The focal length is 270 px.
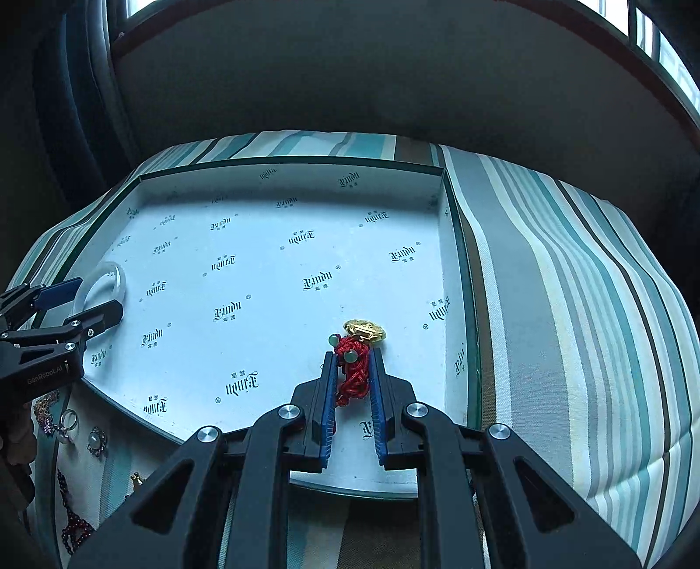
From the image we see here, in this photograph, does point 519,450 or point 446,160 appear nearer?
point 519,450

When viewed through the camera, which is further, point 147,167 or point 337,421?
point 147,167

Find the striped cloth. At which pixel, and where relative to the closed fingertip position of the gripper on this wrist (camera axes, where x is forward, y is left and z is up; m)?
(569,285), offset (0.035, -0.174, 0.043)

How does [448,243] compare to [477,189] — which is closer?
[448,243]

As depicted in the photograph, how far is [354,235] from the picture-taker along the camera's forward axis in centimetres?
18.8

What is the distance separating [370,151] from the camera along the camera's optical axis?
0.308 m

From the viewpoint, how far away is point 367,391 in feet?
0.379

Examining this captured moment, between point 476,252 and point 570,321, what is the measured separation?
0.297ft

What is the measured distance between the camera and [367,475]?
0.100 meters

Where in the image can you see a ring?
(69, 419)

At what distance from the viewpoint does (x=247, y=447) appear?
6.2 centimetres

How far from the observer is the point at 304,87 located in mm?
467

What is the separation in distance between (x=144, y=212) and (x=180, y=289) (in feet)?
0.522

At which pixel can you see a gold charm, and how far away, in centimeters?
[364,329], 13.4 centimeters

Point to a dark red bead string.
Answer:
(72, 525)

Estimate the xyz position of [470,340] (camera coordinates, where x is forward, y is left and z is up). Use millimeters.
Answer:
(108, -52, -20)

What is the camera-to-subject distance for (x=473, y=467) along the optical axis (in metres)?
0.064

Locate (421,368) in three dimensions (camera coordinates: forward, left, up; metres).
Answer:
(0.131, -0.036, -0.038)

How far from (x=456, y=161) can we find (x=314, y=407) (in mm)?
346

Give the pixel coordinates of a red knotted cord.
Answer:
(352, 372)

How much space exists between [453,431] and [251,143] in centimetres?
41.6

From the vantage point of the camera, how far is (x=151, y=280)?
16.7cm

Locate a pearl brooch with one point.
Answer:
(95,440)
